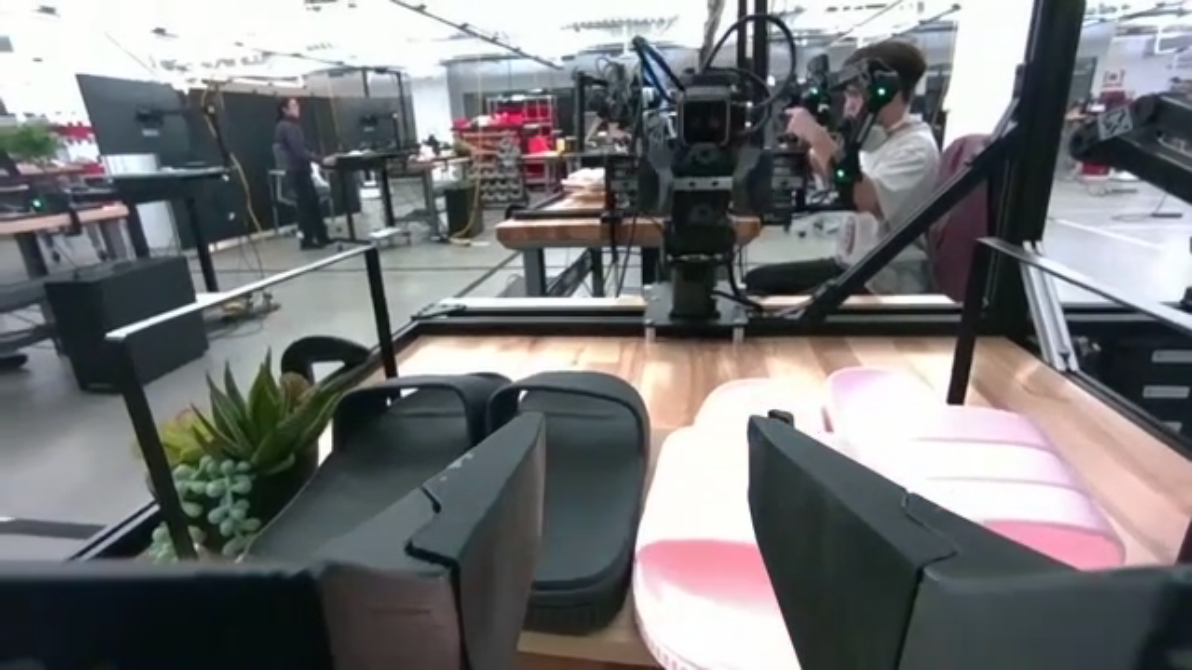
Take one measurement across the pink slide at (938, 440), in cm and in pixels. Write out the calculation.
True size ≈ 17.0 cm
Opposite edges: (827, 389), (1108, 520)
Apparent size = √((1108 − 827)² + (520 − 389)²) = 310 px
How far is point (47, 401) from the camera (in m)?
2.992
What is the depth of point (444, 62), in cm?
488.3
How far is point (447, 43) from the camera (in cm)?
482.6
